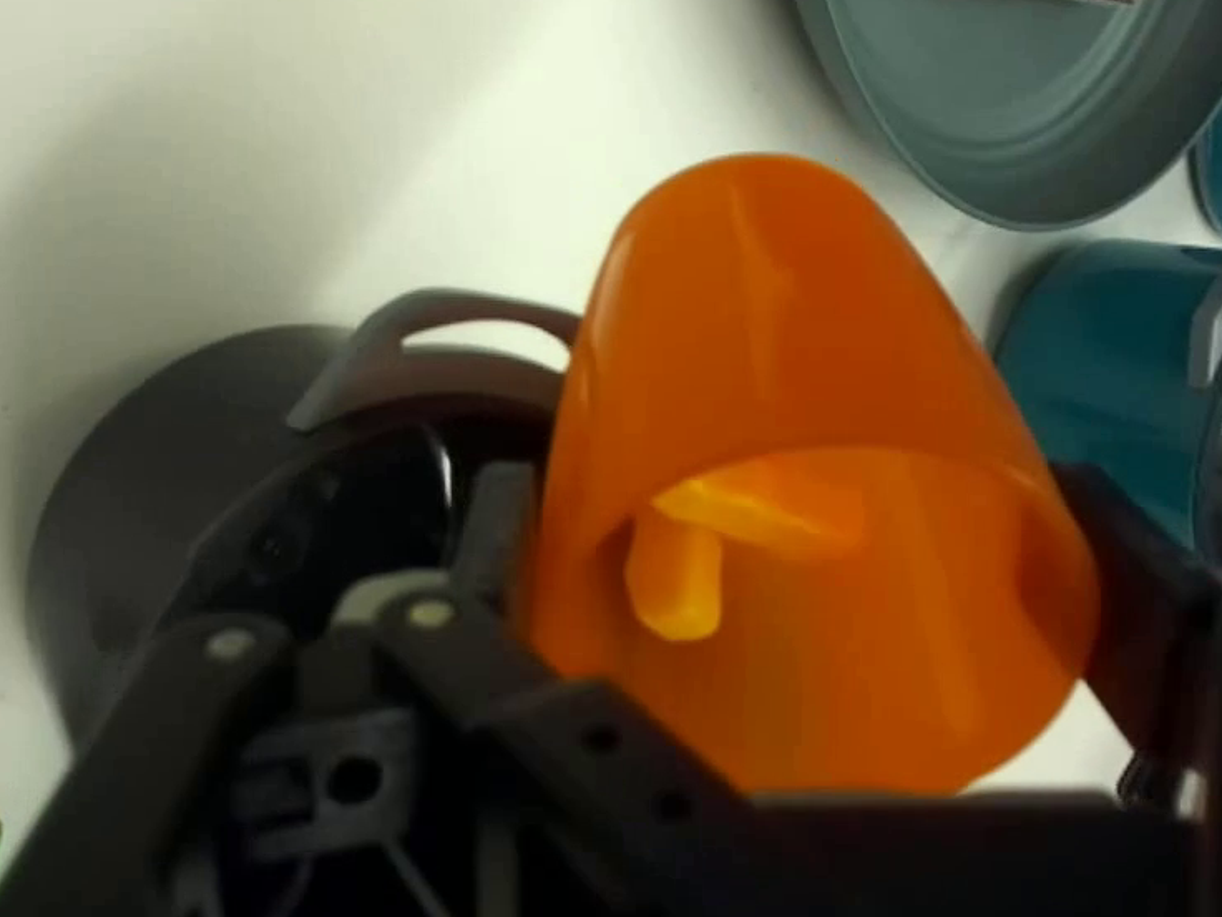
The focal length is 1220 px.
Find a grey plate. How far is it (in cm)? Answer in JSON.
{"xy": [1041, 97], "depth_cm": 39.4}
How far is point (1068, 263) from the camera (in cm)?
42.2
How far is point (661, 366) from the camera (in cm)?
15.6
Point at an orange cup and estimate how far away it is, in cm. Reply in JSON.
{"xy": [812, 570], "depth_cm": 18.6}
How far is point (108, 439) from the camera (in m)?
0.249
